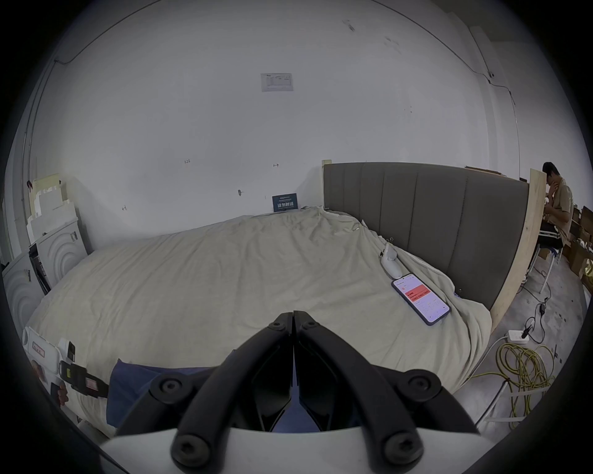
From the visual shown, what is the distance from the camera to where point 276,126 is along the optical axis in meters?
1.05

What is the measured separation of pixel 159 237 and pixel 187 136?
717 mm

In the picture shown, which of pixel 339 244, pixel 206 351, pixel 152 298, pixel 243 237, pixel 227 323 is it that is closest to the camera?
pixel 206 351

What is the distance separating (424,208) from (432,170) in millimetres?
111

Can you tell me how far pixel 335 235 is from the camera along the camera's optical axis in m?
0.70

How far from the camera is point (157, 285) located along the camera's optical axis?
18.23 inches

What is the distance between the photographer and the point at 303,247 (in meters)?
0.65

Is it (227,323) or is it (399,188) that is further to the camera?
(399,188)

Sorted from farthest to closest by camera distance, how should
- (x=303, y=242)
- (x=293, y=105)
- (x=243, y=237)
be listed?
(x=293, y=105), (x=243, y=237), (x=303, y=242)

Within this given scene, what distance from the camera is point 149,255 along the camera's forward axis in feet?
2.29

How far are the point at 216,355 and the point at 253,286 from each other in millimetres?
218

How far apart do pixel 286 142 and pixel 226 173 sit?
0.46m

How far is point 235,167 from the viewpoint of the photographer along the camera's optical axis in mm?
1083

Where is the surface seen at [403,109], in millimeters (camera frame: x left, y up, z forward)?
(-1023, 1234, 1183)

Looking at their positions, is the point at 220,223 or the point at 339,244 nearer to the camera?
the point at 339,244

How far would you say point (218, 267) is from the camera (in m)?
0.56

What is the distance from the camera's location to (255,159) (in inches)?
43.22

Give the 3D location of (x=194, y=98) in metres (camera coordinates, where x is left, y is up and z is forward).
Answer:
(0.704, 0.953, 0.816)

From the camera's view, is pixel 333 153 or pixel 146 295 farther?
pixel 333 153

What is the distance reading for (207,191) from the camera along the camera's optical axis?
1085mm

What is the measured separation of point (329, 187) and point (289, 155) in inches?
14.47

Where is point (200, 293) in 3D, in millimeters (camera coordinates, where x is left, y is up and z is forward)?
(274, -161, 438)

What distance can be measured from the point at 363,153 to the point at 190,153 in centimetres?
129.7
